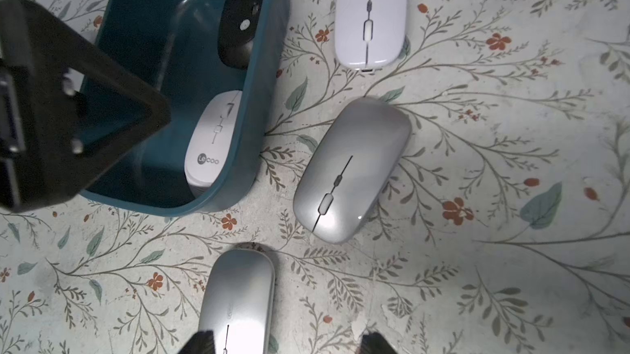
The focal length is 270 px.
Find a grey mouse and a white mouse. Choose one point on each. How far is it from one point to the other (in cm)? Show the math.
Grey mouse: at (354, 160), depth ≈ 19.8 cm
White mouse: at (370, 16), depth ≈ 21.9 cm
Gap across the image ≈ 11.1 cm
Depth gap = 21.9 - 19.8 = 2.1 cm
Distance = √(gap across the image² + depth gap²) = √(11.1² + 2.1²) = 11.3 cm
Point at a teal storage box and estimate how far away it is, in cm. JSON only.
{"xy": [164, 9], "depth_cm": 29.7}
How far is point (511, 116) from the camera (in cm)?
19.7
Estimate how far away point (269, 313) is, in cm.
20.4
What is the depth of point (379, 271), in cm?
20.3
